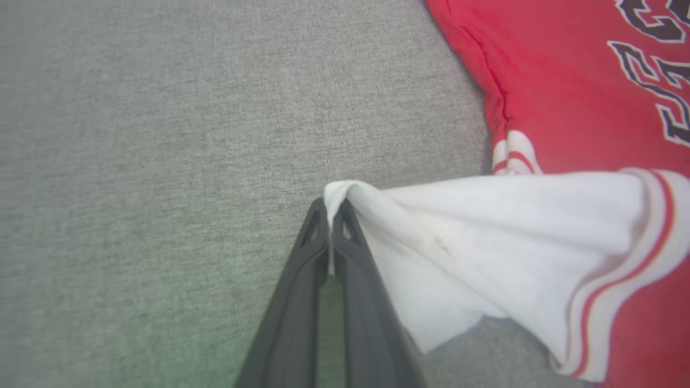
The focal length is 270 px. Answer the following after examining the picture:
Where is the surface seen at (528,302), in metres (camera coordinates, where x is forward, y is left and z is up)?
(0.094, -0.067, -0.043)

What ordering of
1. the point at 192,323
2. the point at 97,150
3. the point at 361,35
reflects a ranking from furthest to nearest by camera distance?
the point at 361,35 > the point at 97,150 > the point at 192,323

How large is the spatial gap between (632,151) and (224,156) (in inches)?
7.36

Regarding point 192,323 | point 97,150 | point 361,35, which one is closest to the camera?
point 192,323

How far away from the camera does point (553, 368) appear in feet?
0.300

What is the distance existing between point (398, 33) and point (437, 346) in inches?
5.83

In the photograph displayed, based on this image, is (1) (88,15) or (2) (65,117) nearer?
(2) (65,117)

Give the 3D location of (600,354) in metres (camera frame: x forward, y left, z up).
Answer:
(0.090, -0.094, -0.062)

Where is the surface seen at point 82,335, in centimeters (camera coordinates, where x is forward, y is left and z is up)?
(8.5, 9.1, -5.2)

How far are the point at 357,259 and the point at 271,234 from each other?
0.136ft

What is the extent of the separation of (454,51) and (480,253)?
0.342ft

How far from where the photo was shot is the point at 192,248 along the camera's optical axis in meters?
0.097

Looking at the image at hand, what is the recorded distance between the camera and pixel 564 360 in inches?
3.54

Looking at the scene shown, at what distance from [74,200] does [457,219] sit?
5.97 inches

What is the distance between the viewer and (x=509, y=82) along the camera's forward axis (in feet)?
0.406

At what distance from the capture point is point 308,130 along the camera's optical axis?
0.116 meters

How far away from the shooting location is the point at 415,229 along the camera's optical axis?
0.097m

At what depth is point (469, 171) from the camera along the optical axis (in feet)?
0.370

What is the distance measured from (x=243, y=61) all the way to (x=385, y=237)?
109mm

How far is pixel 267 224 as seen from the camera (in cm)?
10.1

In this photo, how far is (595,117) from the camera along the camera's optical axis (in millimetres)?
123

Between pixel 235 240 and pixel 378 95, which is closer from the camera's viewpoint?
pixel 235 240
